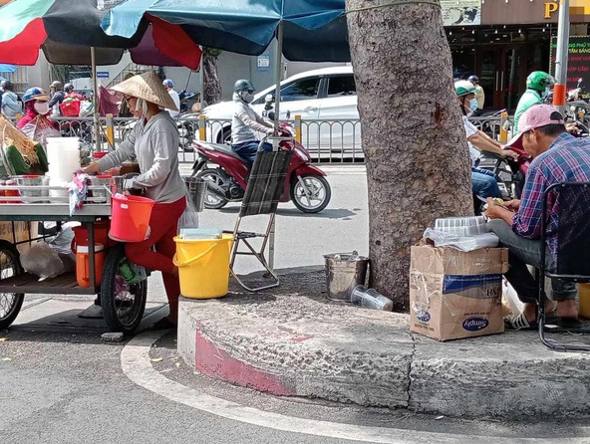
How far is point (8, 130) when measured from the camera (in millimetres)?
7081

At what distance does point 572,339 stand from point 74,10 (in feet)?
15.9

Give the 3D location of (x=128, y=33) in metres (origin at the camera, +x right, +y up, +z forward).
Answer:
(-1.20, 1.36, 7.01)

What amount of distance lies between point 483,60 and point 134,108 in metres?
27.9

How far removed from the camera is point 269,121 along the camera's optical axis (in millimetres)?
14388

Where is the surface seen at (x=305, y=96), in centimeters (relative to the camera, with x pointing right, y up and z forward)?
(20, 245, 1897)

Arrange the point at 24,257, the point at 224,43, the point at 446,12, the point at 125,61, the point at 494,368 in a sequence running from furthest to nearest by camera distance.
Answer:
the point at 125,61
the point at 446,12
the point at 224,43
the point at 24,257
the point at 494,368

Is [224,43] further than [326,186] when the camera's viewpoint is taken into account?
No

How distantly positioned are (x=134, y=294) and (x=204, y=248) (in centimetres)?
89

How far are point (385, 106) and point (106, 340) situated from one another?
251cm

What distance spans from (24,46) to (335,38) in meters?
2.74

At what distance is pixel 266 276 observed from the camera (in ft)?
23.8

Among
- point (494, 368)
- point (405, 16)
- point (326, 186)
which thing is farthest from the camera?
point (326, 186)

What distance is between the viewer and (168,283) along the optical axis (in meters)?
7.13

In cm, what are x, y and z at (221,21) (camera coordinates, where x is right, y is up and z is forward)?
(-51, 140, 684)

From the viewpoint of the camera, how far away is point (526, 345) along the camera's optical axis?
528 centimetres

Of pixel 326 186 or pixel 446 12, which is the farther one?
pixel 446 12

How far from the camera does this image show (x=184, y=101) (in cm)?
2995

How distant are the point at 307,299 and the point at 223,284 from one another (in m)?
0.58

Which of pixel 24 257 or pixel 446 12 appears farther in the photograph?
pixel 446 12

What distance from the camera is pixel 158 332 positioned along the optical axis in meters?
6.96

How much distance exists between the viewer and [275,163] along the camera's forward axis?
709 centimetres

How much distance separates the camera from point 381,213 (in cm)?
634
